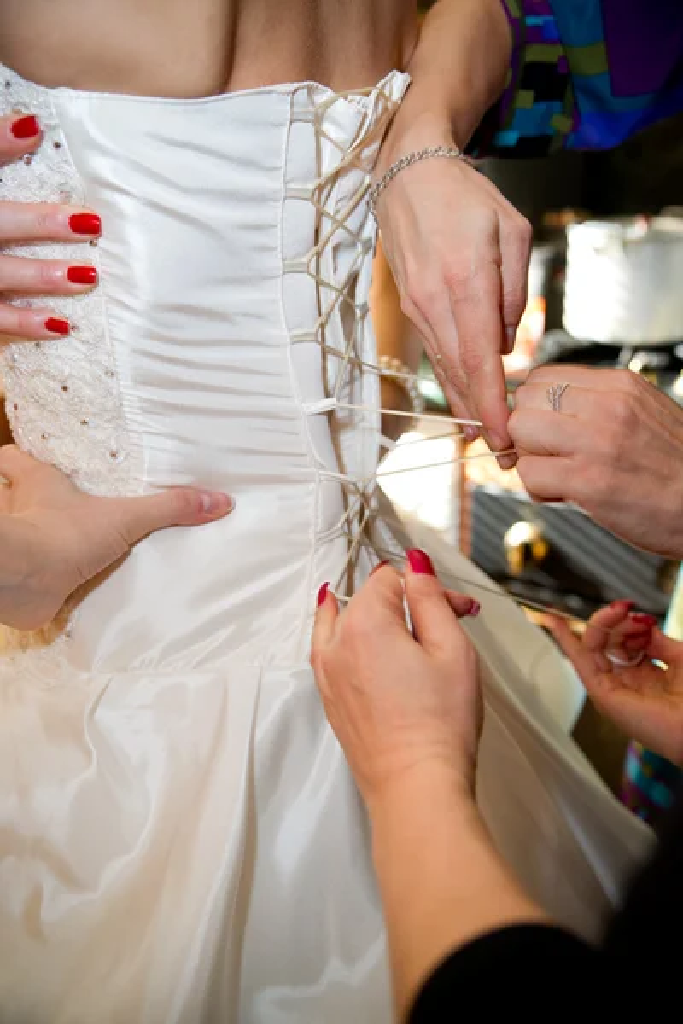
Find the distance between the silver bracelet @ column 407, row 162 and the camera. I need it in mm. The depth is 649 mm.
